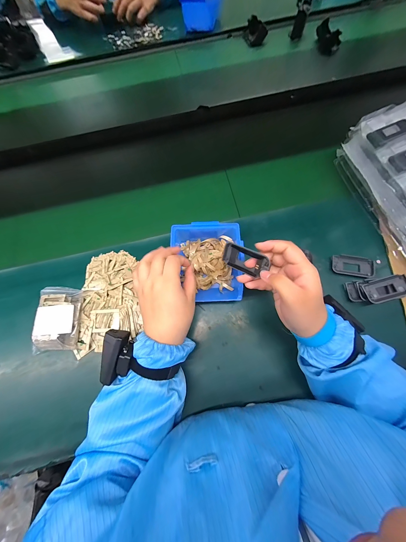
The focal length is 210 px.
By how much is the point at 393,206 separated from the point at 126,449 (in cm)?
58.3

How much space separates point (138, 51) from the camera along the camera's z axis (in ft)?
2.112

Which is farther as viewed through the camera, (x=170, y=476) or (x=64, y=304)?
(x=64, y=304)

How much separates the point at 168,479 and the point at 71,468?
154 mm

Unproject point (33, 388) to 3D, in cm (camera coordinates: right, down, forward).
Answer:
(-29.6, 20.5, 36.6)

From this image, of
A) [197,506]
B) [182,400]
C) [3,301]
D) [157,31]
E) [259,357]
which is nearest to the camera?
[197,506]

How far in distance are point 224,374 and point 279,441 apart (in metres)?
0.132

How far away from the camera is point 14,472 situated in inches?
13.13

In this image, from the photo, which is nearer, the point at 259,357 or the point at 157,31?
the point at 259,357

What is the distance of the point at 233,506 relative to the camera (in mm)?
192

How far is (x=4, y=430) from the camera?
1.165 ft

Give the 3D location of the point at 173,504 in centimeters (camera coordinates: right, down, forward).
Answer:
(-2.8, 21.8, 19.6)

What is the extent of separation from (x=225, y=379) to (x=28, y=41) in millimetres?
1079

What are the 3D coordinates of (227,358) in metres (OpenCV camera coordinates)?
(0.043, 0.155, 0.371)

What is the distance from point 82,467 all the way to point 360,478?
1.030 feet

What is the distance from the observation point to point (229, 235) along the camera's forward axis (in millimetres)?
398

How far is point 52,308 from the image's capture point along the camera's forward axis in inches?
14.85

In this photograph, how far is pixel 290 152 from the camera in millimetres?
725

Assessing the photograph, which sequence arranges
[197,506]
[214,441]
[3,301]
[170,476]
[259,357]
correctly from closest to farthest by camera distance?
[197,506] → [170,476] → [214,441] → [259,357] → [3,301]

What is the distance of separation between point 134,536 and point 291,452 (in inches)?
6.46

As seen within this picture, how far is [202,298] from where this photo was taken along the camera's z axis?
0.381 metres

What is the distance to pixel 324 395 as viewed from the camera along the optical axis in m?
0.324

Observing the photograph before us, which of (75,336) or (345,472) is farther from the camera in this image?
(75,336)
